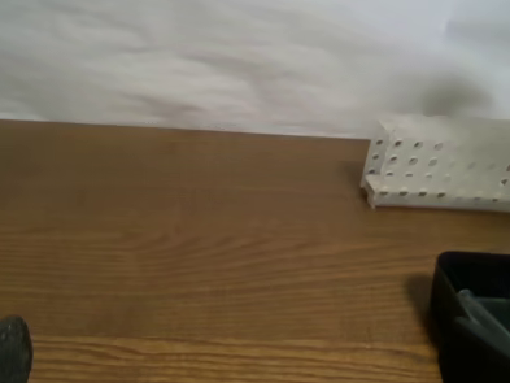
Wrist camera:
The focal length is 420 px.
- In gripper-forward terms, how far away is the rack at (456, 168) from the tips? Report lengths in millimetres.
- 356 millimetres
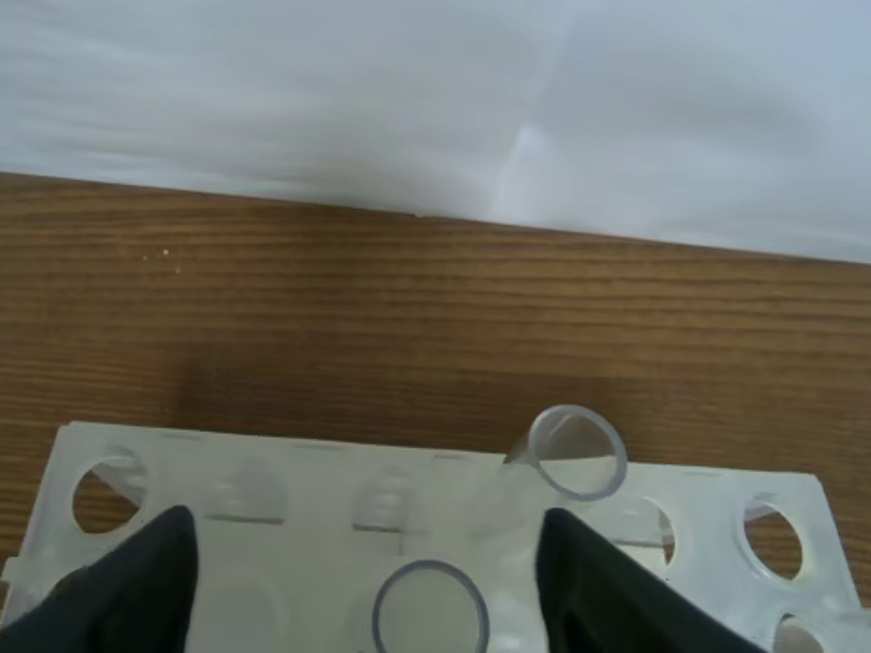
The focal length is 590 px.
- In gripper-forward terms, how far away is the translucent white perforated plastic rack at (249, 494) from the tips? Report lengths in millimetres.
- 29 millimetres
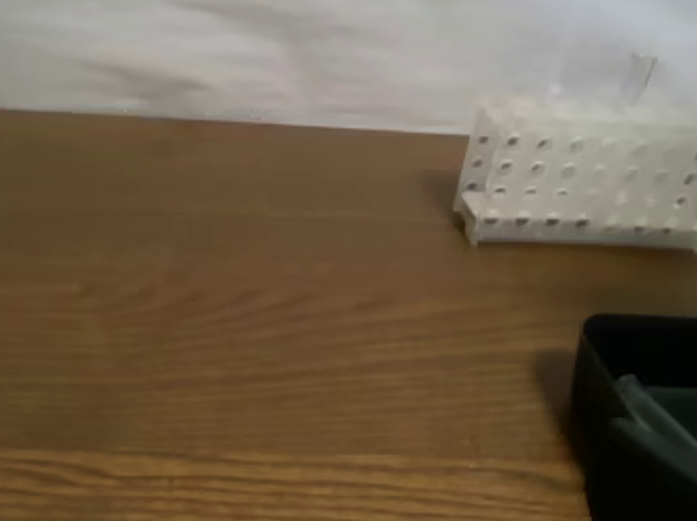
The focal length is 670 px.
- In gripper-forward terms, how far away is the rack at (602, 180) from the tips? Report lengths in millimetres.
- 355 millimetres
